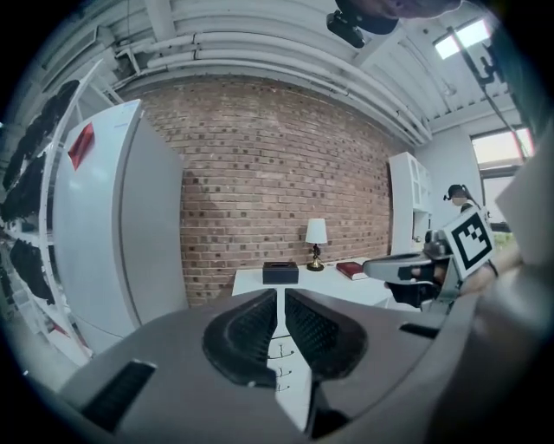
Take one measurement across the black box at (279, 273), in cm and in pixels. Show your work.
Physical size ≈ 19.5 cm
Edge pixels: (262, 273), (298, 273)
Size in the image = 298 - 262 = 36 px
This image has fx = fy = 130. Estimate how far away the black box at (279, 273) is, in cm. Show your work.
Distance from the camera = focal length * physical size / size in the image = 130 * 19.5 / 36 = 70.4 cm
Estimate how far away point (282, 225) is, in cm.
96.9
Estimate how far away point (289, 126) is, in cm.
96.3
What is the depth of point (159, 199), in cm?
49.1
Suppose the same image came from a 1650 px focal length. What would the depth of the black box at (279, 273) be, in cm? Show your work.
Distance from the camera = focal length * physical size / size in the image = 1650 * 19.5 / 36 = 893.8 cm
